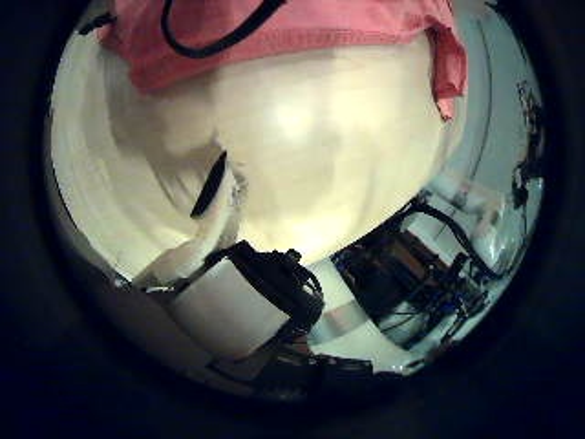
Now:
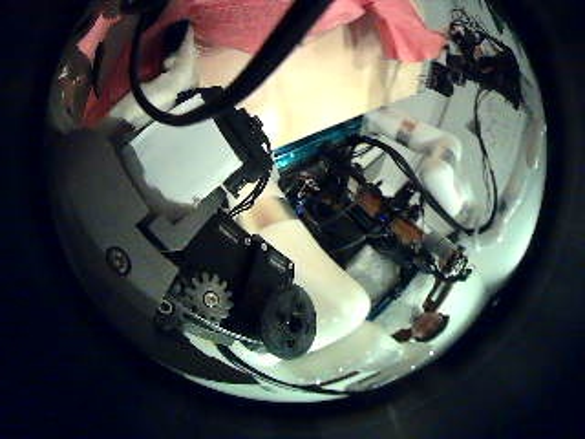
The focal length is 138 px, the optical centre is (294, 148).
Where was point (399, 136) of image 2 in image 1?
[456, 200]
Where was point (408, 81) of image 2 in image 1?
[458, 131]
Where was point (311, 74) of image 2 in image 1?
[401, 168]
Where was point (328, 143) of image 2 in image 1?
hidden
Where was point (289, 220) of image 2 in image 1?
[361, 323]
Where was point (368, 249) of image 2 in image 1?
[403, 304]
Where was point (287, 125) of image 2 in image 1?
[366, 225]
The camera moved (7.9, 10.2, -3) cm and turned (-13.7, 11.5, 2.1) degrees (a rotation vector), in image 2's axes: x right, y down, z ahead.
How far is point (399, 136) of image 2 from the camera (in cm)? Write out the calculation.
Same point in image 1: (456, 200)
Lens distortion: too large to triangulate
Estimated depth: about 35.1 cm
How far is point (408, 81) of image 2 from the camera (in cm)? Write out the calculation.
Same point in image 1: (458, 131)
Lens distortion: too large to triangulate
Estimated depth: about 40.9 cm
